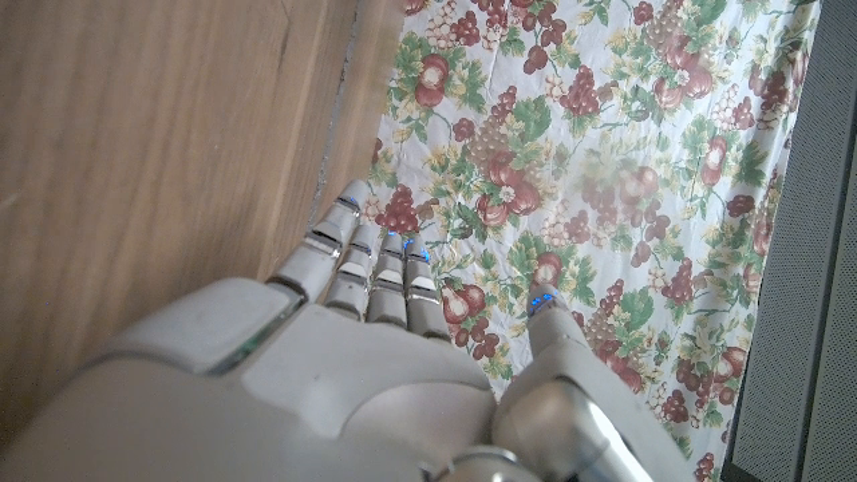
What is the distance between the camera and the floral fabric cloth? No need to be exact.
60 centimeters from the camera.
